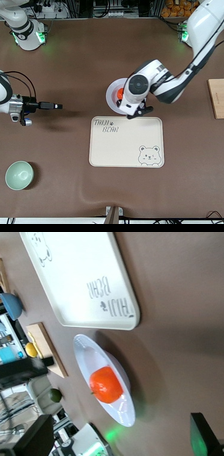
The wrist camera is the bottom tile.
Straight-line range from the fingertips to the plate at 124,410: 33.7 cm.
